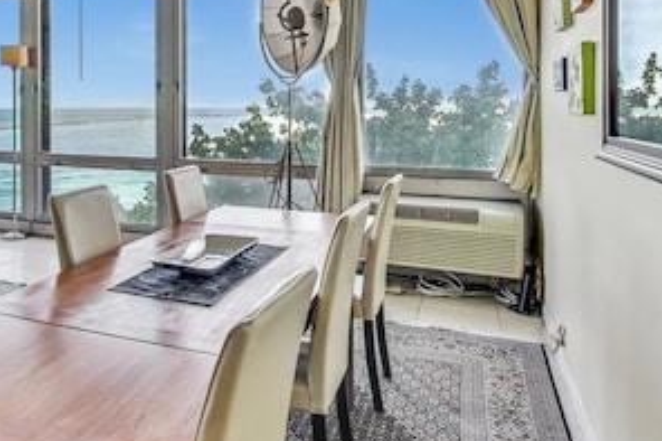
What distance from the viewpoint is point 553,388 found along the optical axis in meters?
3.07

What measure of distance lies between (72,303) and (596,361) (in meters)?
1.83

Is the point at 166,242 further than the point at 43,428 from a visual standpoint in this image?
Yes

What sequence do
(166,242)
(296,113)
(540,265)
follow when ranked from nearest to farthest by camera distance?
(166,242), (540,265), (296,113)

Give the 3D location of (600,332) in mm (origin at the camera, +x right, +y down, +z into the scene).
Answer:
(886, 367, 2413)

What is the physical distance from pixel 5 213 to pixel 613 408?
5474 mm

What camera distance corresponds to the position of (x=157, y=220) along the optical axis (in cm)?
535

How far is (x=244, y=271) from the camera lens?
2.16 meters

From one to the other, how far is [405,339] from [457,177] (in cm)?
150

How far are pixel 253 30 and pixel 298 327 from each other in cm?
409

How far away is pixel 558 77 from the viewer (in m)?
3.28

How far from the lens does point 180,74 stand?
5.07m

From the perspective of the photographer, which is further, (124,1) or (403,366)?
(124,1)

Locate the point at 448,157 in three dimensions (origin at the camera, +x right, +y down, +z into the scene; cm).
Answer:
(79, -47, 465)

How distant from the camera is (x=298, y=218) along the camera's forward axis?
320 centimetres

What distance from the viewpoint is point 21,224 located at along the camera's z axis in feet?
18.5

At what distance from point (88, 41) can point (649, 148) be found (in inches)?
195

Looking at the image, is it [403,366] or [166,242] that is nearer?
[166,242]

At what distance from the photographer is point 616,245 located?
2.19 metres

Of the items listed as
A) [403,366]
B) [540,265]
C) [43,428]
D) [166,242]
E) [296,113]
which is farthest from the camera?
[296,113]

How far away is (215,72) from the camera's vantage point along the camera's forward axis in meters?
5.04

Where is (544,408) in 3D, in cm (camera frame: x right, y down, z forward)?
(83, 75, 286)

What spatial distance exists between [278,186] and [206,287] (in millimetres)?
2771
